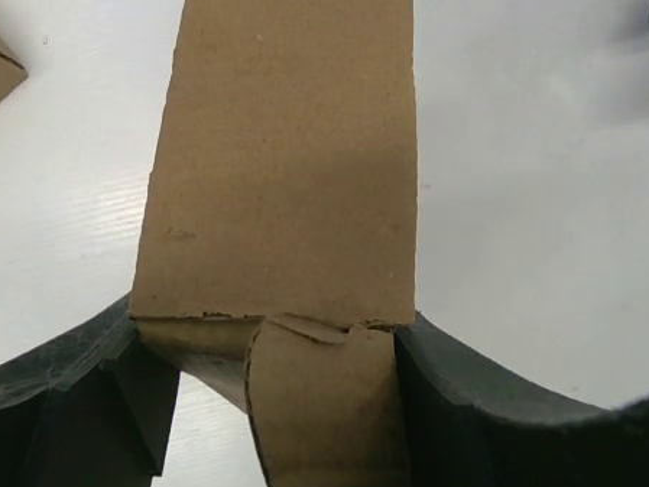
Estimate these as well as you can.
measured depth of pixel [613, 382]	0.397 meters.
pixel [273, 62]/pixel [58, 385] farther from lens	Pixel [273, 62].
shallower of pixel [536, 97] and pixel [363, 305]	Pixel [363, 305].
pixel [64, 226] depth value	0.369 meters.
